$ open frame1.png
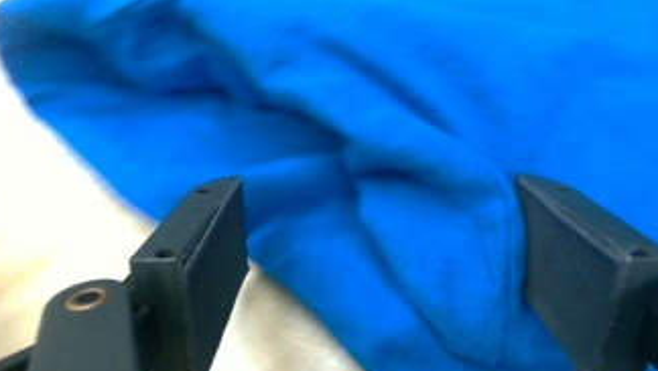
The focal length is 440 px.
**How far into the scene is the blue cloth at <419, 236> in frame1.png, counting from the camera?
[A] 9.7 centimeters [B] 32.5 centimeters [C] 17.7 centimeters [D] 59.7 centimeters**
[A] 9.7 centimeters

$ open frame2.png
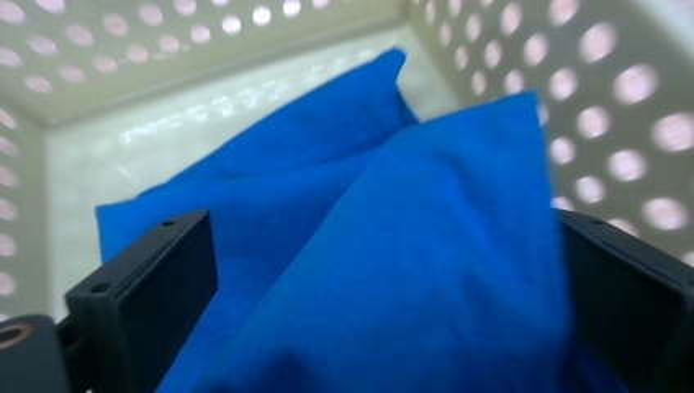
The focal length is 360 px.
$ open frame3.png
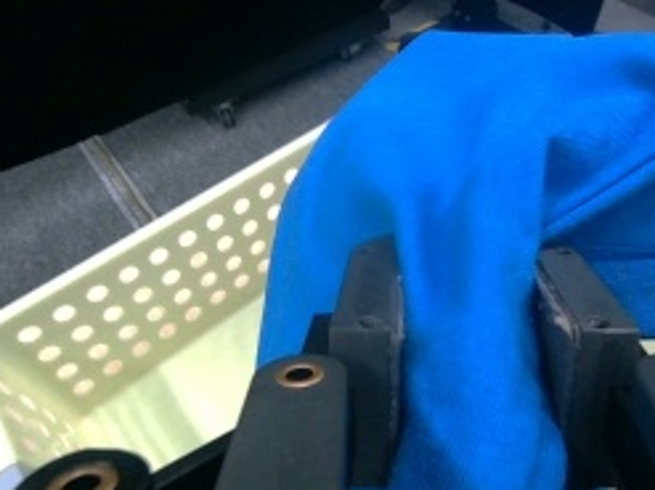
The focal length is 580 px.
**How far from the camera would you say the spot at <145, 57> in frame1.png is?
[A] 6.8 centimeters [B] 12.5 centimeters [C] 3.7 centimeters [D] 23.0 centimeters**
[B] 12.5 centimeters

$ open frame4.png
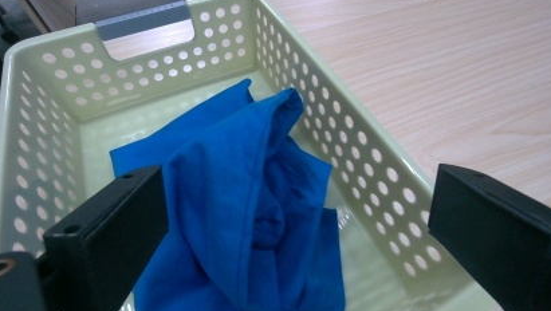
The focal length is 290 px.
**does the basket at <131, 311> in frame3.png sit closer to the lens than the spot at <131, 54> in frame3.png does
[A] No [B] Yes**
[B] Yes

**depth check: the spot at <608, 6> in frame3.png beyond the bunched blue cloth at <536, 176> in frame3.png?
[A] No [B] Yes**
[B] Yes

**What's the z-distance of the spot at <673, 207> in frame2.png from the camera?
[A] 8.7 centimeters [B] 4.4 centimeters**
[A] 8.7 centimeters

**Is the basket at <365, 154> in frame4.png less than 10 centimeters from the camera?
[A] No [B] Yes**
[A] No

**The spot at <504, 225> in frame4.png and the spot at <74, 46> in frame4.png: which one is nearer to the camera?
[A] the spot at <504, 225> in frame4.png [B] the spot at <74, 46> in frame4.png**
[A] the spot at <504, 225> in frame4.png

